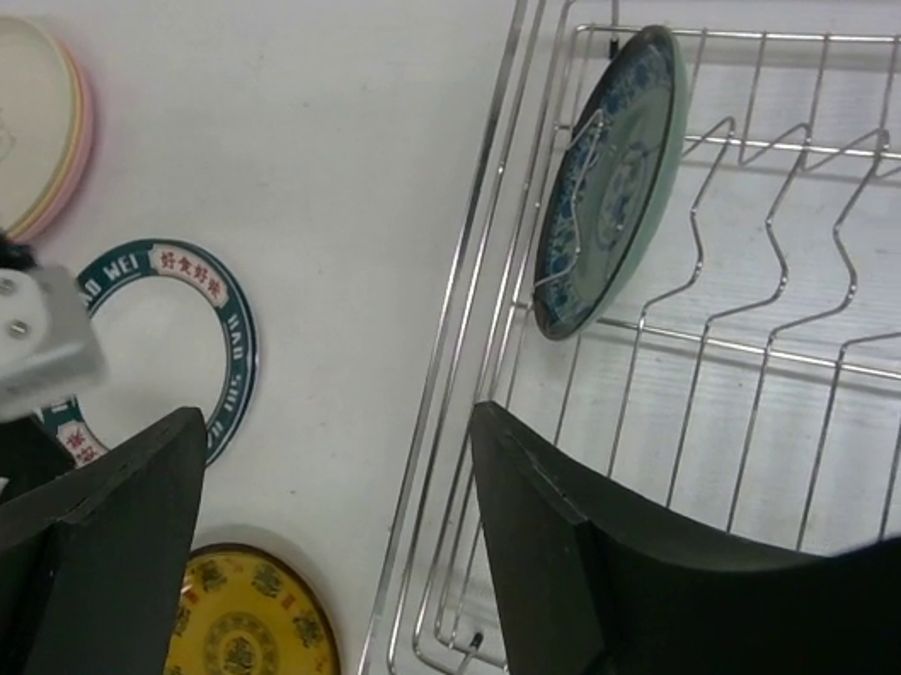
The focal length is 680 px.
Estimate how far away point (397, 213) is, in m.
0.441
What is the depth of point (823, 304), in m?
0.348
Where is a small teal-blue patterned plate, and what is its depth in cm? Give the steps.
Location: (608, 179)
Edges: (561, 339), (665, 27)
Apparent size = √((665 - 561)² + (339 - 27)²) = 329 px
Actual size ≈ 14.2 cm
Depth = focal length · actual size / apparent size = 680 · 14.2 / 329 = 29.3 cm
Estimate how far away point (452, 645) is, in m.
0.386
